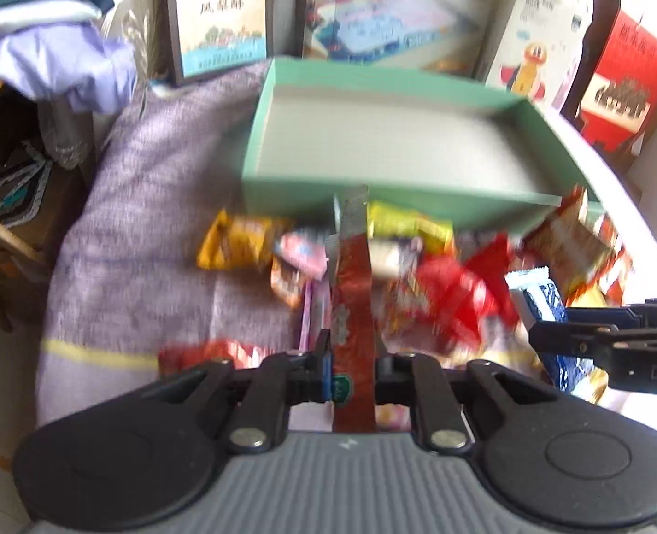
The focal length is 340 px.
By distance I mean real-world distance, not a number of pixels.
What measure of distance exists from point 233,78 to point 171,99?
0.304 feet

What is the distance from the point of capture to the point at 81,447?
0.158 ft

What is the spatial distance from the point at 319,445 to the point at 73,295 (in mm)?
282

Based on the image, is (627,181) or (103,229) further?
(627,181)

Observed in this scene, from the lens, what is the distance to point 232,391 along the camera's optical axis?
85 millimetres

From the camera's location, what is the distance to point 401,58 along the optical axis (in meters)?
0.498

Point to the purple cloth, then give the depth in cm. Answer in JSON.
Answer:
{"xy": [150, 246], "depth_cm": 27.6}

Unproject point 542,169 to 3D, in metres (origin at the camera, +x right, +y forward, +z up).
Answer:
(0.298, 0.396, 0.135)

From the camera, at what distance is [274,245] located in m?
0.257

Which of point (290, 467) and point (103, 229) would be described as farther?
point (103, 229)

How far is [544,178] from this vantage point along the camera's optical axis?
1.261 ft

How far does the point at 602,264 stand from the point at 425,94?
0.330 m

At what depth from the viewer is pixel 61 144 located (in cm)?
46.3

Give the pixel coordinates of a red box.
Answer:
(630, 80)

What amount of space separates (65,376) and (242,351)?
15.1 centimetres

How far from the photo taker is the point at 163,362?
0.703 ft

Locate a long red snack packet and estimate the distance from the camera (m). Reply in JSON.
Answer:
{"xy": [353, 292], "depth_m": 0.134}

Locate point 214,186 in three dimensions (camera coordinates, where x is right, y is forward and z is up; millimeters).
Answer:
(-113, 317, 78)

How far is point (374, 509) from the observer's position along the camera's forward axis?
44mm

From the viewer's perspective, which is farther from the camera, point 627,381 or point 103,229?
point 103,229
